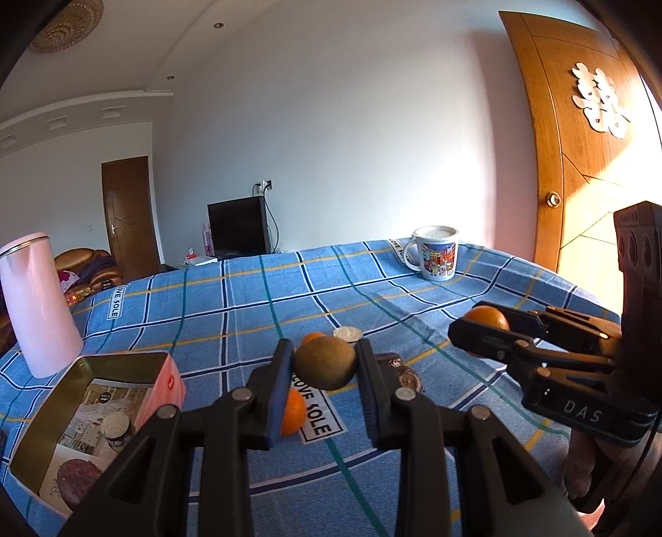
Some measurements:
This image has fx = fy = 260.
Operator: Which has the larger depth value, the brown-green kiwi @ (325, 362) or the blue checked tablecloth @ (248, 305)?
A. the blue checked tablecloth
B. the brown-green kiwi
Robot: A. the blue checked tablecloth
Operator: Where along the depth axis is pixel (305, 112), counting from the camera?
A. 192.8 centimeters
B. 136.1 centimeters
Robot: B. 136.1 centimeters
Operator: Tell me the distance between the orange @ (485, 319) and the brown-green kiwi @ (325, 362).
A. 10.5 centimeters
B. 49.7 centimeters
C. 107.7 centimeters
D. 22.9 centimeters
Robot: A. 10.5 centimeters
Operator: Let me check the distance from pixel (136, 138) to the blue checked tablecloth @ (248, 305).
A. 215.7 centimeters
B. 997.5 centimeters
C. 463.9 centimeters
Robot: C. 463.9 centimeters
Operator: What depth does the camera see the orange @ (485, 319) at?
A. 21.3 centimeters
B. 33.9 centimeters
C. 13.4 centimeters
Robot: C. 13.4 centimeters
